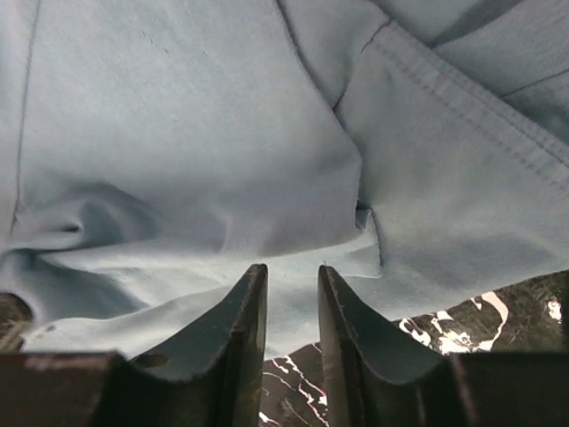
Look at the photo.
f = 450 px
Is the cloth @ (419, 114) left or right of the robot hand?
Right
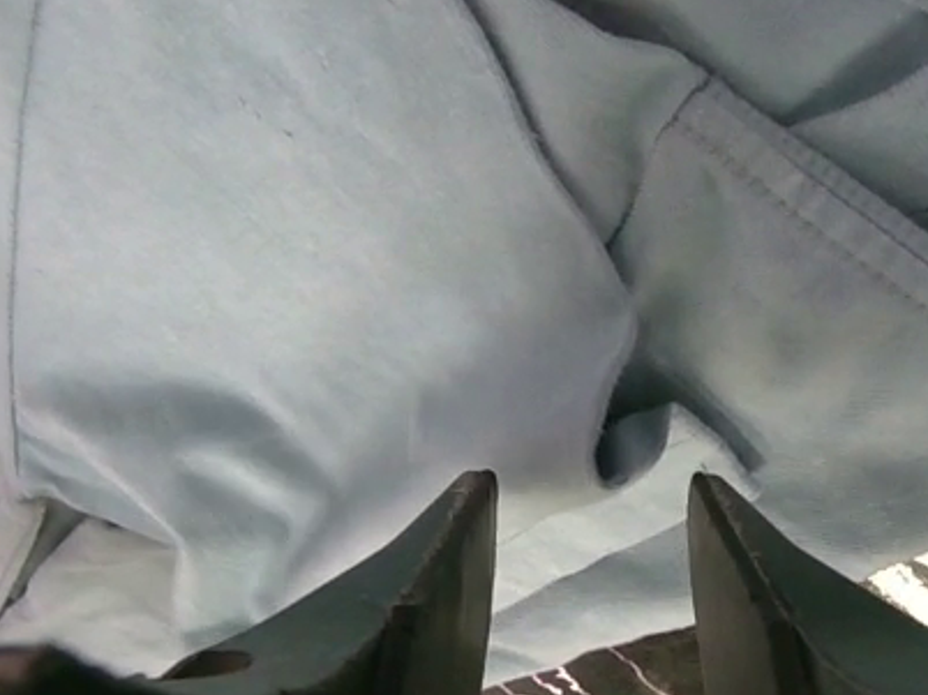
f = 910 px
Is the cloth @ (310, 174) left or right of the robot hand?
Left
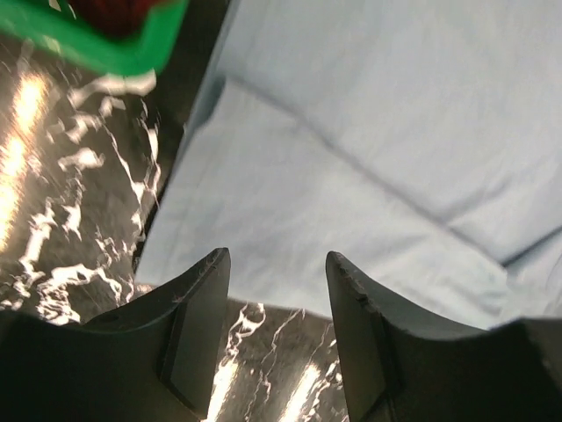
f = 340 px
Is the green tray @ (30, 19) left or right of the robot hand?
Left
